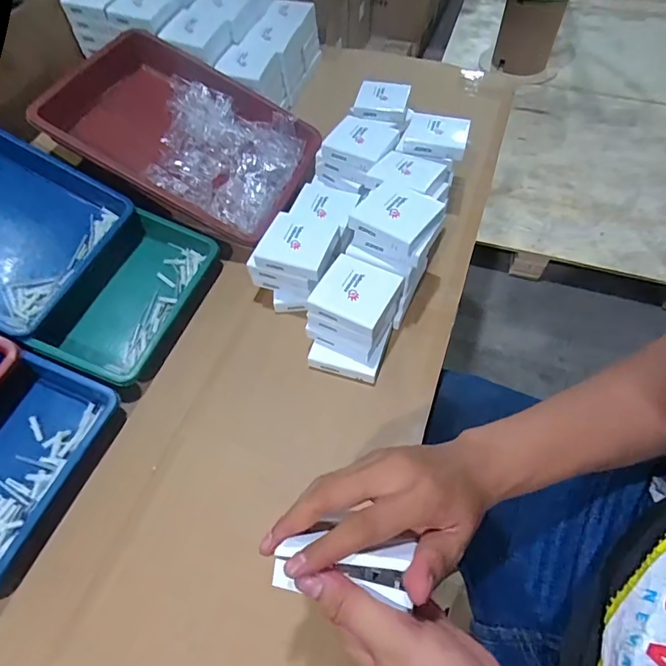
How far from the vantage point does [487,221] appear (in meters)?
1.505

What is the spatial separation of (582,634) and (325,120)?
1.148 meters

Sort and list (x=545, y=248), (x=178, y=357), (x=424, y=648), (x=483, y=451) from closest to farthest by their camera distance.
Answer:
(x=424, y=648) < (x=483, y=451) < (x=178, y=357) < (x=545, y=248)

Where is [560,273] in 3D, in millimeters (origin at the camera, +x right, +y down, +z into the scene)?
(761, -199, 1518)

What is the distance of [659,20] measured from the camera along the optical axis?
1.957 m

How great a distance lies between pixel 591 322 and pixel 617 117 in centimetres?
100.2

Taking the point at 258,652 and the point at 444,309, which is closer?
the point at 258,652

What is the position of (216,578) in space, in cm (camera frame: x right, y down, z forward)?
(-11.1, 23.5, 43.6)

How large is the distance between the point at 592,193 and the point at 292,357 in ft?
5.067

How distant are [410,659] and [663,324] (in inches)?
62.77

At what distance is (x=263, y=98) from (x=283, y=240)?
0.298 meters

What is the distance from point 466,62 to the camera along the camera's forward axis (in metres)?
1.927

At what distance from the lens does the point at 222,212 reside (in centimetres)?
67.8

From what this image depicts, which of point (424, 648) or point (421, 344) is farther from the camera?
point (421, 344)

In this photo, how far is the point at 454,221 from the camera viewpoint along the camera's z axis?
2.254 ft

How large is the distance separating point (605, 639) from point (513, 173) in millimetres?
1601

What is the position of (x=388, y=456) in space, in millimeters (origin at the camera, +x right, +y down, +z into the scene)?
(38, 84, 311)

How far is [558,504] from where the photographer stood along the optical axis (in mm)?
420

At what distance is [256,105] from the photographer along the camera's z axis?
72.1cm

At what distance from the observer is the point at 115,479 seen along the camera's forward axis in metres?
0.493

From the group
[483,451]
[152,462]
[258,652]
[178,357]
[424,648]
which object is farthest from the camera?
[178,357]

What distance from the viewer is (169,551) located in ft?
1.472
